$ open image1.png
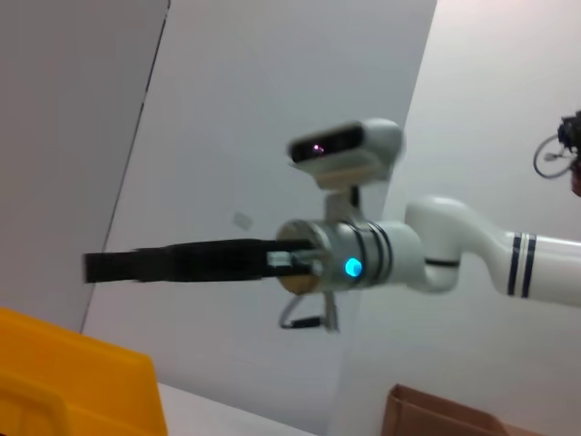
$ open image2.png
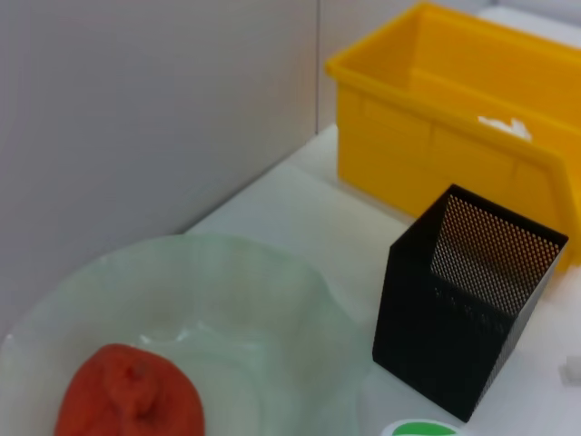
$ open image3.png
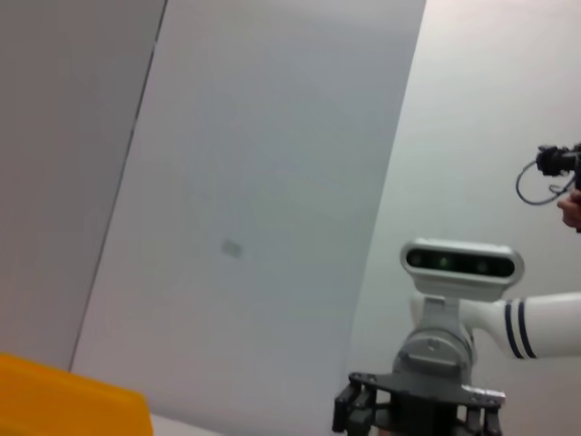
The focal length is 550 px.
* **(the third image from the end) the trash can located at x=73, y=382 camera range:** 0.5 meters
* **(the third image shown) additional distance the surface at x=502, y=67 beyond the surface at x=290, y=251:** 1.6 meters
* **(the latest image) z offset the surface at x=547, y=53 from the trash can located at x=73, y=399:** 1.9 meters
